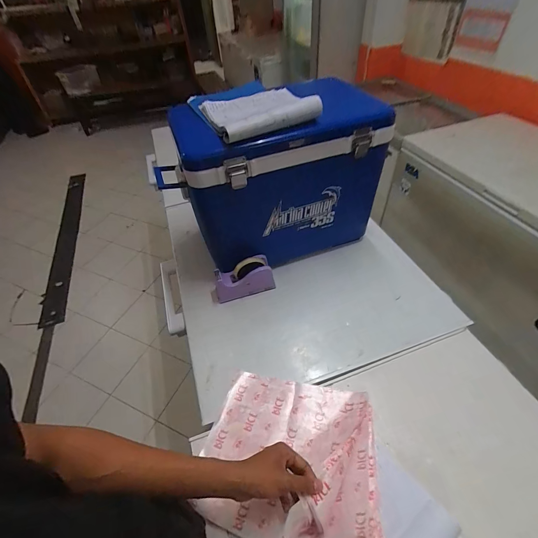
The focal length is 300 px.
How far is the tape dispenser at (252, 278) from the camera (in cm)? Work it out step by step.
Opposite edges: (215, 286), (272, 270)
Actual size ≈ 15.7 cm
Apparent size = √((272 − 215)² + (286 − 270)²) = 59 px
Depth = focal length × actual size ÷ apparent size = 300 × 15.7 ÷ 59 = 79.8 cm
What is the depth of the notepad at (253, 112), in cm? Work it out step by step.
Opposite edges: (208, 122), (322, 103)
Actual size ≈ 26.7 cm
Apparent size = √((322 − 208)² + (122 − 103)²) = 116 px
Depth = focal length × actual size ÷ apparent size = 300 × 26.7 ÷ 116 = 69.1 cm
